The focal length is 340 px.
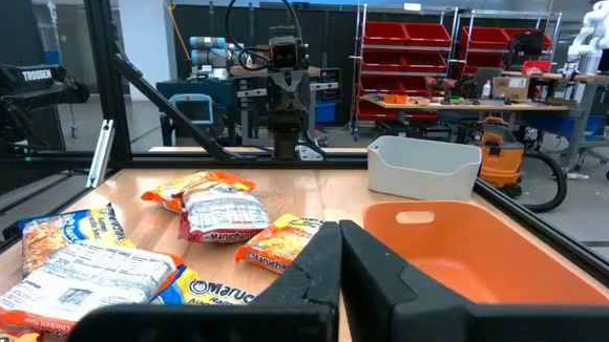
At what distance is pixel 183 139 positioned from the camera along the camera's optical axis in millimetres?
2817

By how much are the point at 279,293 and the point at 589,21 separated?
12.601 feet

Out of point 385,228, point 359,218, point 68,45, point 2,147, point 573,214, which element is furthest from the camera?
point 68,45

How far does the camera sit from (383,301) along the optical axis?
0.201ft

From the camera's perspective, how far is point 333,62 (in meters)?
4.498

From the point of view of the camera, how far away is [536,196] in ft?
9.007

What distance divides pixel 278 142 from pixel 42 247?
0.465 m

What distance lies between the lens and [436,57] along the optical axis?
4.417 metres

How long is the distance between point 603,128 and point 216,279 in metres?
4.176

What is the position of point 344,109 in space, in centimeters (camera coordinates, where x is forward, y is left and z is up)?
(477.3, -56.5, 85.9)

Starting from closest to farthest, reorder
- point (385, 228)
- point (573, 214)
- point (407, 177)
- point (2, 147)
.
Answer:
point (385, 228) < point (407, 177) < point (2, 147) < point (573, 214)

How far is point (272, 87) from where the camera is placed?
55.1cm

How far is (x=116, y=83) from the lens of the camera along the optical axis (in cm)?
67.3

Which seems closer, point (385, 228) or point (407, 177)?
point (385, 228)

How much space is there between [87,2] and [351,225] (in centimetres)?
73.8

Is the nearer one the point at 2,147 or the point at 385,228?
the point at 385,228

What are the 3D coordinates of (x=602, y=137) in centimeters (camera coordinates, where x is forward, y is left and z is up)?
(325.1, -286.2, 31.8)

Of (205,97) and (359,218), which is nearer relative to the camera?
(359,218)

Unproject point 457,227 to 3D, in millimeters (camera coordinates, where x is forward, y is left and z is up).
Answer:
(402, -181, -67)

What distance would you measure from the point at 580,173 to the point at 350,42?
2.971 m

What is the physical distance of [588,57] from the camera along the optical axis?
9.461 ft

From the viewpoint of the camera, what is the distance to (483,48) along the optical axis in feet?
14.784

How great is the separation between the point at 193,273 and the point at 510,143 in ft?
10.168
